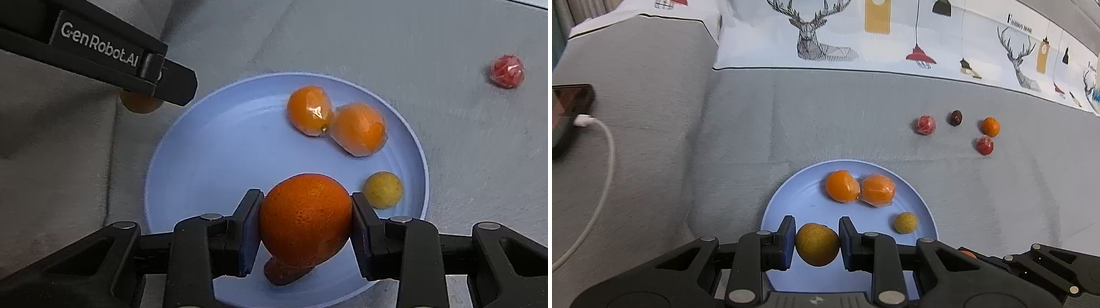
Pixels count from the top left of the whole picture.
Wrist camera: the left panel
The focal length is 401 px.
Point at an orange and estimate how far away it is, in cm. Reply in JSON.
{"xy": [306, 220], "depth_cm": 12.0}
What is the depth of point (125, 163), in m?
0.31
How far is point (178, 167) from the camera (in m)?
0.29
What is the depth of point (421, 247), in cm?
8.3
